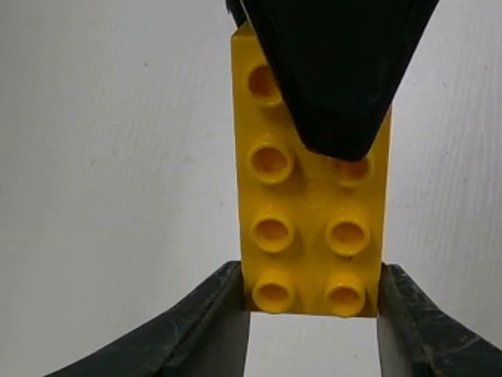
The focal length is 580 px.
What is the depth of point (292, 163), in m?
0.120
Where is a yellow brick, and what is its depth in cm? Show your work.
Position in the image: (300, 219)
Edge pixels: (237, 170), (386, 170)
Size in the image = 386 - 237 = 149 px
Actual size: about 3.2 cm
Distance from the camera = focal length * actual size / size in the image = 580 * 3.2 / 149 = 12.5 cm
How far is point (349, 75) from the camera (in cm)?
10.2
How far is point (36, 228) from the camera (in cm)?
38.9
